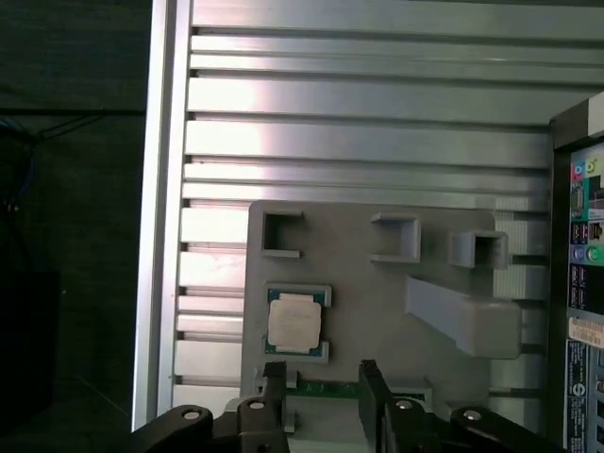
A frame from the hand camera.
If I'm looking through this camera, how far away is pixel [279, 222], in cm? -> 33.2cm.
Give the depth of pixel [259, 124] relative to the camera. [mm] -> 341mm.
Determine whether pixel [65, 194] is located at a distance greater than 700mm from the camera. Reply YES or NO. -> YES.
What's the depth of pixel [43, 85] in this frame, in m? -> 1.220m.
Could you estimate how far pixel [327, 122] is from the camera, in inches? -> 13.4in.
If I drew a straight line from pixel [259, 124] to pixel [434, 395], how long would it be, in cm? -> 28.7cm.
